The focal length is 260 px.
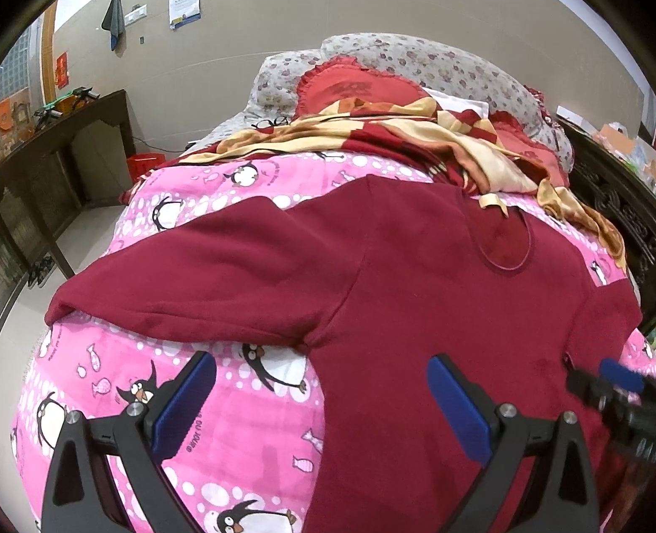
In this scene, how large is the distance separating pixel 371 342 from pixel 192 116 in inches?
56.47

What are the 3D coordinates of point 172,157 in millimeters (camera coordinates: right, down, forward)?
(-887, -647, 1197)

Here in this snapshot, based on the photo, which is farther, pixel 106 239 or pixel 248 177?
pixel 106 239

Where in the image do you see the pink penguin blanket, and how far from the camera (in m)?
(247, 413), 0.150 m

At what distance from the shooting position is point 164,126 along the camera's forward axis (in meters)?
1.08

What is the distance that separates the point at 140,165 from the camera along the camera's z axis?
1106mm

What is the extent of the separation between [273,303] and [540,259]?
0.29 metres

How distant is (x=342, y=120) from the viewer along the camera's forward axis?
401 mm

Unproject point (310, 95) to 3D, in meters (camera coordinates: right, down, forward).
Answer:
(-0.048, -0.508, 0.639)

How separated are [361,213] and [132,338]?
0.23 meters

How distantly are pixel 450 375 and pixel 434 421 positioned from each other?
3.47 inches

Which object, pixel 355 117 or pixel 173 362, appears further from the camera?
pixel 355 117

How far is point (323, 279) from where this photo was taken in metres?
0.21

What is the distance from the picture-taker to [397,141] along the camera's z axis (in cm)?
31.9

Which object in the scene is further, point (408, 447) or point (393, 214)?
point (393, 214)

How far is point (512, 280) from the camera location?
0.22m

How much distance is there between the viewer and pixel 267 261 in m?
0.21

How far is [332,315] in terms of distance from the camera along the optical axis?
0.19 m
